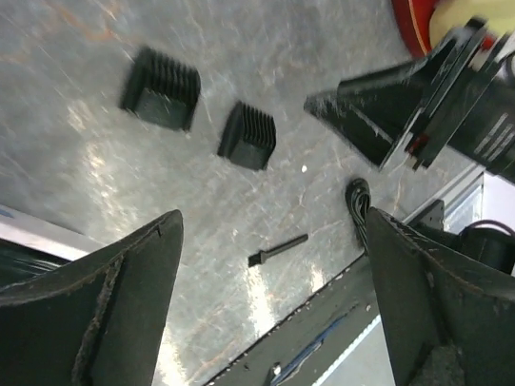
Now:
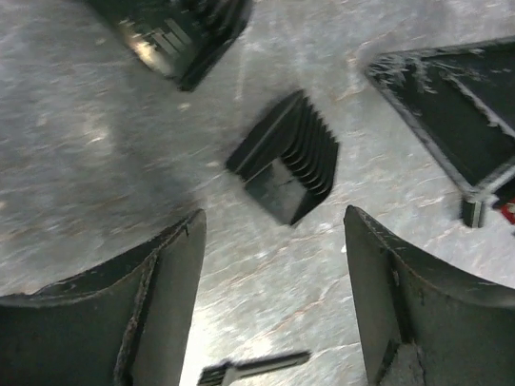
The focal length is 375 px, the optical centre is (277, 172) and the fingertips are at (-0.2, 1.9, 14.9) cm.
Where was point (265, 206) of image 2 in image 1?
[244, 166]
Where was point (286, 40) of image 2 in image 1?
[221, 81]
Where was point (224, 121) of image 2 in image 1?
[208, 135]
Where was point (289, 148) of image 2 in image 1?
[245, 133]
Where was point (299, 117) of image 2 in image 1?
[243, 116]
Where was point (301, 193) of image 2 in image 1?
[261, 152]
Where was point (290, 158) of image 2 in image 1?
[248, 138]
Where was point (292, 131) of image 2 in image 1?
[243, 125]
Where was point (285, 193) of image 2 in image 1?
[253, 155]
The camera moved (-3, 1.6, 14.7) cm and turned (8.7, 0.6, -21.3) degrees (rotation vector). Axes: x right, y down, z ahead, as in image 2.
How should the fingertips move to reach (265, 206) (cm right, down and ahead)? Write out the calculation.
Match in image 1: (244, 166)
Lens distortion: small
Corrected for the turn = (244, 166) rotated by (-8.7, -0.6, 21.3) degrees = (234, 209)
Disparity in x = 234 - 265 = -31 px
Pixels from centre = 234 - 277 = -43 px
Depth = (focal length × move right - pixels from centre × move ahead) / disparity = (375 × (-3) - (-43) × 14.7) / (-31) = (-1125 - (-632.1)) / (-31) = -492.9 / (-31) = 15.9 cm
Right of the camera = (x - centre x) × depth / focal length = (265 - 277) × 15.9 / 375 = -0.5 cm
Down from the camera = (y - centre y) × depth / focal length = (206 - 172) × 15.9 / 375 = 1.4 cm
Offset = (right, down, depth) - fingertips = (-0.5, 1.4, 15.9) - (-0.2, 1.9, 14.9) = (-0.3, -0.5, 1.0) cm
Would the fingertips close on that exact spot? maybe
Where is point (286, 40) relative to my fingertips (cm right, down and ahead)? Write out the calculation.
Match in image 1: (221, 81)
Lens distortion: small
Corrected for the turn = (221, 81) rotated by (-8.7, -0.6, 21.3) degrees = (244, 124)
Disparity in y = 124 - 40 = 84 px
Pixels from centre = 124 - 172 = -48 px
Depth = (focal length × move down - pixels from centre × move ahead) / disparity = (375 × 1.6 - (-48) × 14.7) / 84 = (600 - (-705.6)) / 84 = 1305.6 / 84 = 15.5 cm
Right of the camera = (x - centre x) × depth / focal length = (286 - 277) × 15.5 / 375 = 0.4 cm
Down from the camera = (y - centre y) × depth / focal length = (40 - 172) × 15.5 / 375 = -5.5 cm
Offset = (right, down, depth) - fingertips = (0.4, -5.5, 15.5) - (-0.2, 1.9, 14.9) = (0.6, -7.4, 0.6) cm
Would the fingertips close on that exact spot? no
